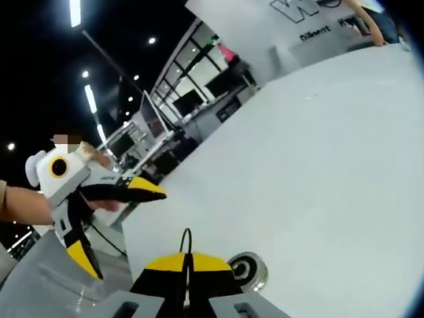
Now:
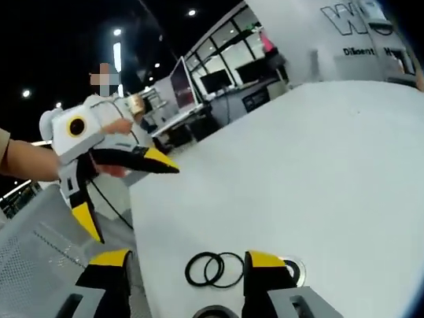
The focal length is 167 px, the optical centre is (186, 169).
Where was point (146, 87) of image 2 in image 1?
[125, 123]
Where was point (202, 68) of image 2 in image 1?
[173, 92]
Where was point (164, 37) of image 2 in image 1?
[125, 75]
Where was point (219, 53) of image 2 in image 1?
[187, 74]
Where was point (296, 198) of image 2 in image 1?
[262, 194]
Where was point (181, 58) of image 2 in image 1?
[144, 92]
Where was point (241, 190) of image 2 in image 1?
[214, 201]
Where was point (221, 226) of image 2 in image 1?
[199, 236]
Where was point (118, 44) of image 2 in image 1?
[88, 86]
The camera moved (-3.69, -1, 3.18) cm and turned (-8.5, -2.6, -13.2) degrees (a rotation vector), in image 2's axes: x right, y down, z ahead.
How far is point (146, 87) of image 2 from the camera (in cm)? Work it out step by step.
Match in image 1: (125, 123)
Lens distortion: too large to triangulate
Estimated depth ≈ 413.6 cm
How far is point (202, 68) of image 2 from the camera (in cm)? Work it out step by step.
Match in image 1: (173, 92)
Lens distortion: too large to triangulate
Estimated depth ≈ 377.9 cm
